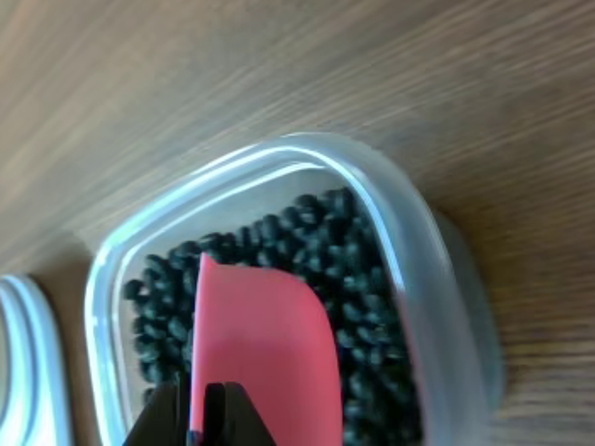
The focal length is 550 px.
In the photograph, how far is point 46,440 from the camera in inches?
14.58

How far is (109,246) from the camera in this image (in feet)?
0.73

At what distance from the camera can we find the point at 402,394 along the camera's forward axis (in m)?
0.17

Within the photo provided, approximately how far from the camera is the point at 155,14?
1.073 ft

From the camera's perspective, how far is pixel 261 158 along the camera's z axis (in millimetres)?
169

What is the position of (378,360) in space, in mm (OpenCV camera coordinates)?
(23, 41, 171)

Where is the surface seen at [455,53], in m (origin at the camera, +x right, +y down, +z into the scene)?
(0.055, -0.061, 0.206)

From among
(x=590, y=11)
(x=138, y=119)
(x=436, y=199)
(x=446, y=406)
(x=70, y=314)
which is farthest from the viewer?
(x=70, y=314)

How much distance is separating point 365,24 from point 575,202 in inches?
4.14

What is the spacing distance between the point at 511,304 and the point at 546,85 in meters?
0.07

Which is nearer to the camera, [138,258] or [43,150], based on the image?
[138,258]

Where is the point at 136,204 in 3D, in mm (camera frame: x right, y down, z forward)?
(-102, -12, 338)

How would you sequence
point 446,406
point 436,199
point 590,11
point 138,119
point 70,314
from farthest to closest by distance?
point 70,314 > point 138,119 > point 436,199 > point 590,11 > point 446,406

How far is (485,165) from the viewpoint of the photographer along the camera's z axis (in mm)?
199

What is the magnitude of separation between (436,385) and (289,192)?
82mm

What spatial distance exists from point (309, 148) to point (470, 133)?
0.242 feet

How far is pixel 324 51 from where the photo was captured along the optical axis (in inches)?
9.59

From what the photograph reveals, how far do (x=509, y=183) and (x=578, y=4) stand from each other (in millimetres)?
58

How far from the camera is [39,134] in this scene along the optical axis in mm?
437

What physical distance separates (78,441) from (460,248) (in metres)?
0.32

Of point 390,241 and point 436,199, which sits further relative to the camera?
point 436,199

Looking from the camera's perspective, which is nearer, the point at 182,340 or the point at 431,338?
the point at 431,338

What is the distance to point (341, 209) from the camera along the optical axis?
181mm
